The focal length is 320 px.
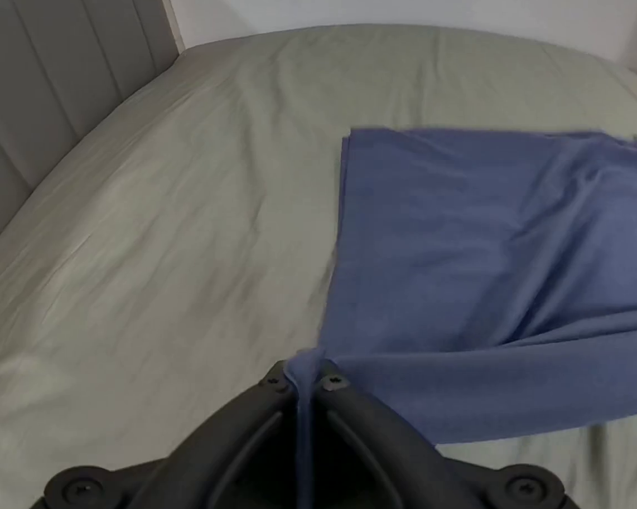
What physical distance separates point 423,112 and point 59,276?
18.00 inches

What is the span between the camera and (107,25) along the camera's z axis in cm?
44.6

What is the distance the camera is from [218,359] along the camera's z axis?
0.649 feet

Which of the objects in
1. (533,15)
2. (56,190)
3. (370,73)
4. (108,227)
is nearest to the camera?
(108,227)

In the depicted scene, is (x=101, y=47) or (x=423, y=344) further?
(x=101, y=47)

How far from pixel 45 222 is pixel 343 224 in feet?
1.26

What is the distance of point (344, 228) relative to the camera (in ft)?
0.81

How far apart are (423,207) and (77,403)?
31.1 cm

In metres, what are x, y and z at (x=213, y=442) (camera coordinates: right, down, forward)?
(-0.023, 0.044, 0.063)

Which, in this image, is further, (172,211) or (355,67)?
(355,67)

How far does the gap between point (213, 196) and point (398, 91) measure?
297 mm

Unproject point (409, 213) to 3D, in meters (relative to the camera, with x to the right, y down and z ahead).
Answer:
(0.072, -0.031, 0.242)

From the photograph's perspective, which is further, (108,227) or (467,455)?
(108,227)

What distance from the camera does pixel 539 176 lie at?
252 mm

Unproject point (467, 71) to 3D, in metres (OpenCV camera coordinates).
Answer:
(0.260, -0.308, 0.445)

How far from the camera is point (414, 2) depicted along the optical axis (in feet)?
2.01

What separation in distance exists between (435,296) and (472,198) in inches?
3.94

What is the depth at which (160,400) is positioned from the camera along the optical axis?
0.596 ft

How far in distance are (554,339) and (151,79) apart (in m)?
0.88

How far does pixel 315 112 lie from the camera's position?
1.236 ft

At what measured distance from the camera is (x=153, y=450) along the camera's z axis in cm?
16.0

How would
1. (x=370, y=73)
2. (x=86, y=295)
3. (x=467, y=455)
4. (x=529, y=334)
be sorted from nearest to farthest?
(x=467, y=455), (x=529, y=334), (x=86, y=295), (x=370, y=73)

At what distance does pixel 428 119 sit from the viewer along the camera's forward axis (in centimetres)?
34.8
